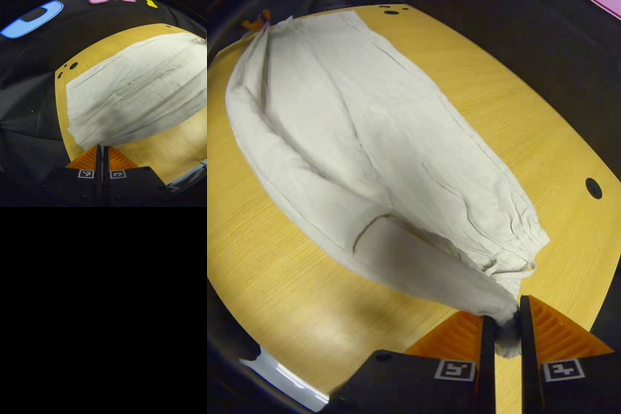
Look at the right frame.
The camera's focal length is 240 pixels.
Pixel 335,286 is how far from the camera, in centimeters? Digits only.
22.0
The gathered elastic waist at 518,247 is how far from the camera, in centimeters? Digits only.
26.4
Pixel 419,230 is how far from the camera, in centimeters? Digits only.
25.2
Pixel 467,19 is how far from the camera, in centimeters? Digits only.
47.1
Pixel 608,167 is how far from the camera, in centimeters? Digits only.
43.6
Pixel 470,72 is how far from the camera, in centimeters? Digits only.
43.8
